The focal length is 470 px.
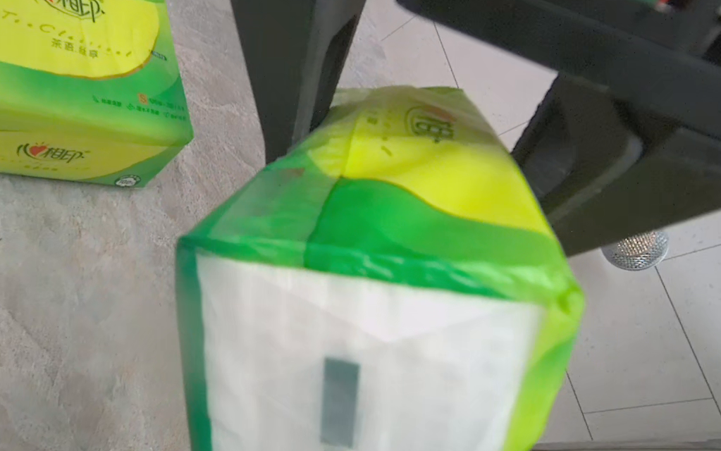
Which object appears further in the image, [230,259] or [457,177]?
[457,177]

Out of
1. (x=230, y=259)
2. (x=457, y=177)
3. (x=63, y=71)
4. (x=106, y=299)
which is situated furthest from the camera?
(x=106, y=299)

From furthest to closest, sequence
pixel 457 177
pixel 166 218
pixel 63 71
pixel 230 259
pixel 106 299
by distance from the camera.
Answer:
pixel 166 218 > pixel 106 299 > pixel 63 71 > pixel 457 177 > pixel 230 259

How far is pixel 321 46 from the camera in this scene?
0.358ft

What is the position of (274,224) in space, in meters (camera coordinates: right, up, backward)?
(-0.014, 0.000, -0.075)

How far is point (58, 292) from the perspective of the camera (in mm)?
220

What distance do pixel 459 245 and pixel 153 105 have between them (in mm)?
208

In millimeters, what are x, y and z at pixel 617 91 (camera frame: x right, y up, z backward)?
(44, 22, -93)

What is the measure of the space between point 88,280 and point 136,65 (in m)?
0.11

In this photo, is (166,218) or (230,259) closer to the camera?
(230,259)

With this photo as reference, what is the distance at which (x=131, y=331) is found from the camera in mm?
247

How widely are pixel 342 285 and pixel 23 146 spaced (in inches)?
8.00

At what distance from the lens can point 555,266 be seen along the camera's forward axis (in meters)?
0.08

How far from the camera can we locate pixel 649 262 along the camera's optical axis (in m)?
0.57

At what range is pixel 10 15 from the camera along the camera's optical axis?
179 mm

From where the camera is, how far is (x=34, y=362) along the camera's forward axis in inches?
7.87

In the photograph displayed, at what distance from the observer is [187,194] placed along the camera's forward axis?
1.032ft

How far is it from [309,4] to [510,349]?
73mm

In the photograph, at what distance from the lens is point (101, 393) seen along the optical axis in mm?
222

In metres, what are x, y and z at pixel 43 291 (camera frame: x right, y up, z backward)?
(-0.159, -0.031, -0.213)

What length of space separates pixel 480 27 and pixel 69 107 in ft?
0.60

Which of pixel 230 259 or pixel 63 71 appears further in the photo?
pixel 63 71

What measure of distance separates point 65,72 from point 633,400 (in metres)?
0.65
